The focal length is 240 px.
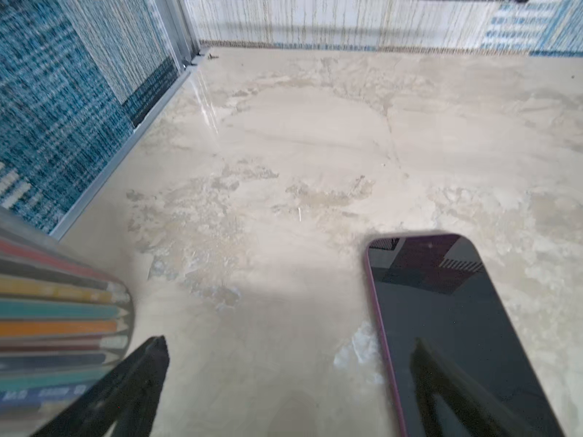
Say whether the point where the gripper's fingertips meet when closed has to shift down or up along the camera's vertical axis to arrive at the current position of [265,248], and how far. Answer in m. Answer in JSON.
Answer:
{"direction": "up", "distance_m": 0.028}

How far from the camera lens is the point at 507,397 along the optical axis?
126 mm

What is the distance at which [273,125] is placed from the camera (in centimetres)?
25.7

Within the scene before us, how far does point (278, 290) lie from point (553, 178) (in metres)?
0.24

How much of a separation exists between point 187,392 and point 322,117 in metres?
0.24

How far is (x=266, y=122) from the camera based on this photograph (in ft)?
0.85

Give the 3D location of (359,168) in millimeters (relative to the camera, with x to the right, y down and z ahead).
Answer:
(60, -42, 217)

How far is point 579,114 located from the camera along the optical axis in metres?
0.24

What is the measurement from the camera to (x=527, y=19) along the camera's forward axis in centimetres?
30.1

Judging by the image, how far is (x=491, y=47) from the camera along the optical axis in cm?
32.5

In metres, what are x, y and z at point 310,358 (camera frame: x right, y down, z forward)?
(0.011, 0.075, 0.142)

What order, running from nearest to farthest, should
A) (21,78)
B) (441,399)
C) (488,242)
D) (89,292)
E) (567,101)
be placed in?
(441,399) < (89,292) < (488,242) < (21,78) < (567,101)

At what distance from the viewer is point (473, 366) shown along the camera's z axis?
13.2 cm

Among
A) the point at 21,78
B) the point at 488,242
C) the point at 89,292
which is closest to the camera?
the point at 89,292

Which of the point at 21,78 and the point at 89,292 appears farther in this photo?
the point at 21,78

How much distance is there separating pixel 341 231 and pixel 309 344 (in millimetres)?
76

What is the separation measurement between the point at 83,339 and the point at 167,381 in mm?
48

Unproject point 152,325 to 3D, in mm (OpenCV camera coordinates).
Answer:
(-88, 63, 156)

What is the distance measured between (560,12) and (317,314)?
0.45 m

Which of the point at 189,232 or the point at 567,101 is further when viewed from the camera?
the point at 567,101

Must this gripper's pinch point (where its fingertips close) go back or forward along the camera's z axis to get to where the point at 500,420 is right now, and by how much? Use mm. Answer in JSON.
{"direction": "back", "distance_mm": 34}

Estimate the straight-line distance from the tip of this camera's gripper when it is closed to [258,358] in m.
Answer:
0.06

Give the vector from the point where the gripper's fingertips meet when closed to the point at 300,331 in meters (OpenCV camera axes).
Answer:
(0.005, 0.016, 0.053)

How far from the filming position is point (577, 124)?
0.23m

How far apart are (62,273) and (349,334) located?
0.16 metres

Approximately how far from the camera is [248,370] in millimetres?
141

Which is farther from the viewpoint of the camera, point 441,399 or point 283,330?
point 283,330
